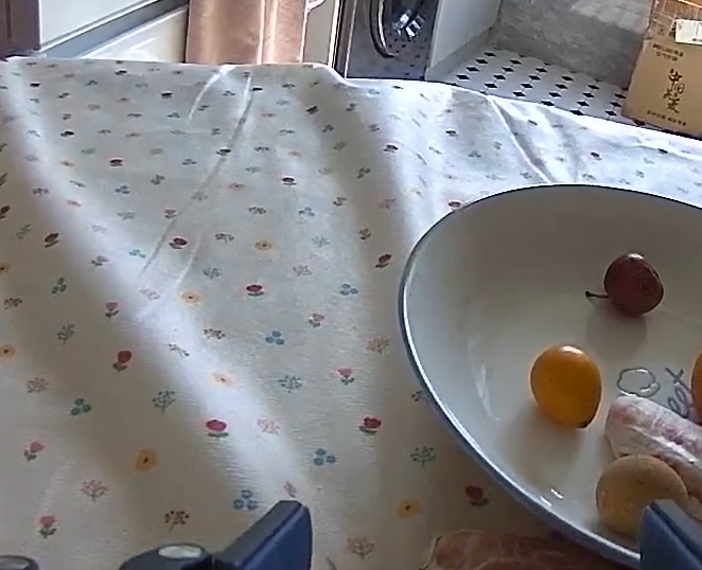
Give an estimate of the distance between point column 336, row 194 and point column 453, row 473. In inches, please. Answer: 6.7 inches
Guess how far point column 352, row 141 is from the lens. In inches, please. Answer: 16.0 inches
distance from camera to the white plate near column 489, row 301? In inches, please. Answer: 11.4 inches
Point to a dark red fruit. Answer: column 634, row 282
